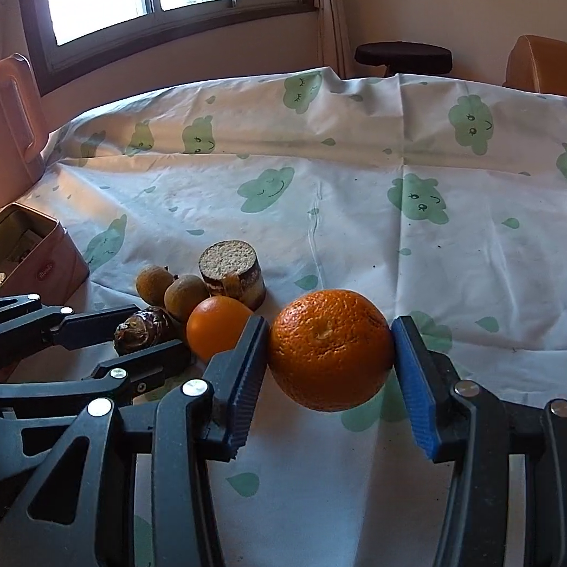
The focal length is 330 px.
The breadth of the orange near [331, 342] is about 4.2 cm.
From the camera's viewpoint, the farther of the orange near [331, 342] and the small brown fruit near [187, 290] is the small brown fruit.
